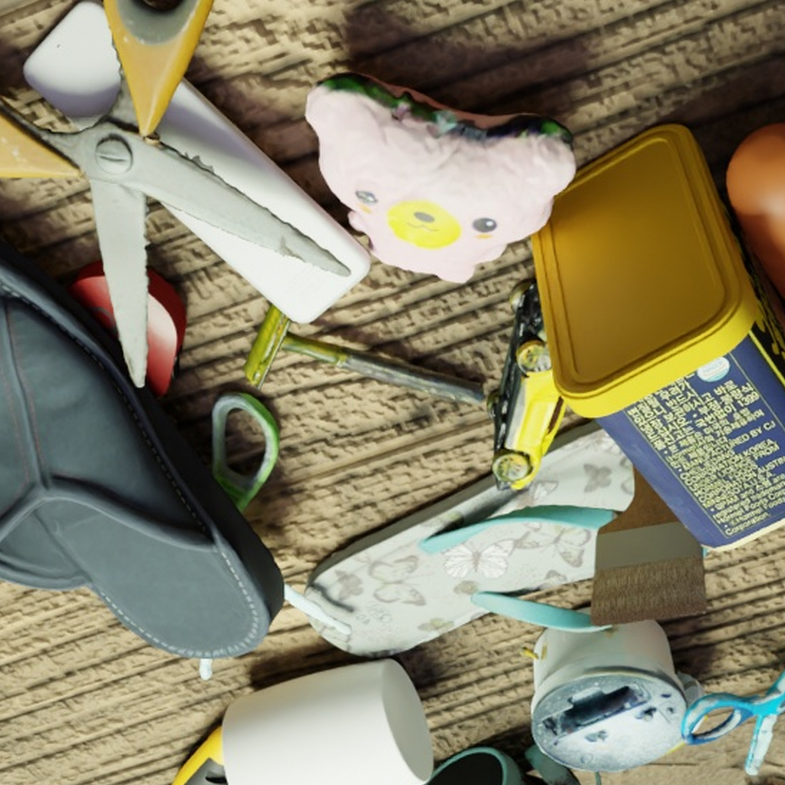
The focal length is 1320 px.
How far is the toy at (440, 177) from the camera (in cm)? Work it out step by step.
Edge pixels: (303, 112), (575, 175)
Real span ≈ 10.8 cm
Apparent span = sqrt((575 - 303)^2 + (175 - 112)^2) = 279 px
Distance = focal length * real span / apparent span = 1320 * 10.8 / 279 = 51.1 cm
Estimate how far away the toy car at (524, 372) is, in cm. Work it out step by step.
Edge pixels: (520, 286), (528, 485)
Real span ≈ 8.8 cm
Apparent span = sqrt((528 - 520)^2 + (485 - 286)^2) = 199 px
Distance = focal length * real span / apparent span = 1320 * 8.8 / 199 = 58.4 cm
